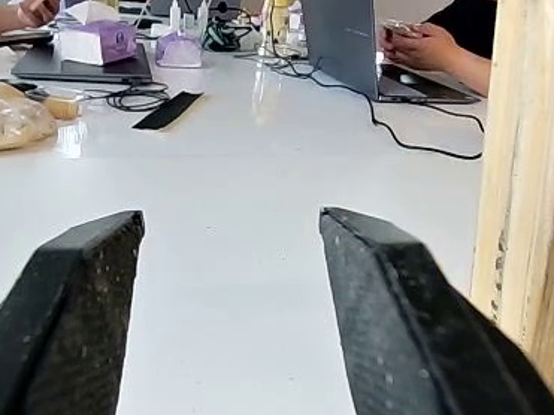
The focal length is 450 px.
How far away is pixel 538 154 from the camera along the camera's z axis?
0.551 ft

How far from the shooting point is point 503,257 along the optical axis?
0.609ft

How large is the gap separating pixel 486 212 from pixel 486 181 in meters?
0.01

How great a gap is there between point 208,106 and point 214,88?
10.1cm

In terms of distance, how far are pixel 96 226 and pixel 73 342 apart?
27 mm

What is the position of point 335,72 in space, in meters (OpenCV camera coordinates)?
(0.112, -0.267, 0.905)

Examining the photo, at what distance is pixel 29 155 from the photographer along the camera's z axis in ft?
1.43

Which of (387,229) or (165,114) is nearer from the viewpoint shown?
(387,229)

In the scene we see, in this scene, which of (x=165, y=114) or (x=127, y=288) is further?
(x=165, y=114)

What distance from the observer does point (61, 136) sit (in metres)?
0.49

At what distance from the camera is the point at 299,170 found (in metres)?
0.50

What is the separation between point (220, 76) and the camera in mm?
811

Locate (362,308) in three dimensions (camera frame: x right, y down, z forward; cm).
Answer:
(1.4, 1.6, 7.7)

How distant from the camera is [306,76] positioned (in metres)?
0.89

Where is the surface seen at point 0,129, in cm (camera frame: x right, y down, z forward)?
(-29.4, -8.4, 44.9)

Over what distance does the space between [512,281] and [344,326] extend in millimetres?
123

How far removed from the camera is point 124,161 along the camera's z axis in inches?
17.87

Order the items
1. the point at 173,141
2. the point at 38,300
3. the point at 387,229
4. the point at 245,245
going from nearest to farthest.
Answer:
1. the point at 38,300
2. the point at 387,229
3. the point at 245,245
4. the point at 173,141

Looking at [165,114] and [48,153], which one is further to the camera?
[165,114]

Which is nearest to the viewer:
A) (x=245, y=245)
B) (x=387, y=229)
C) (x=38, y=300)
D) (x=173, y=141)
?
(x=38, y=300)

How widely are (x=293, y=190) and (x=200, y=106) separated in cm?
26.1

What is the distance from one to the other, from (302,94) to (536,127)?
0.64 m

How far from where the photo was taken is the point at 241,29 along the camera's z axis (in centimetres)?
117.3
